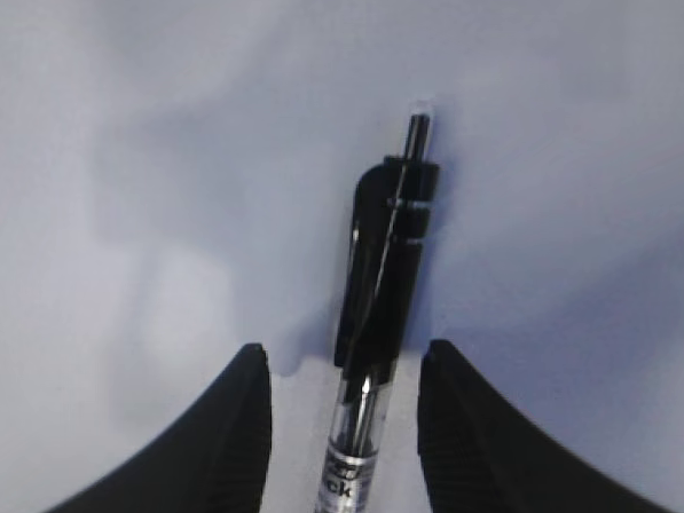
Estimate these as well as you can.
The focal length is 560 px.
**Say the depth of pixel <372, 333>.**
12.0cm.

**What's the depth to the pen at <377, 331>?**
12.0cm.

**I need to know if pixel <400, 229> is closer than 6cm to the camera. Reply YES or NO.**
NO.

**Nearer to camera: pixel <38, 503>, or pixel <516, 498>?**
Pixel <516, 498>.

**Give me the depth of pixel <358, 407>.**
12.4cm.

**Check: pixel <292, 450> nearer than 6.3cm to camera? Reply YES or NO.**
NO.

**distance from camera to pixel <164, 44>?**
12.1cm.

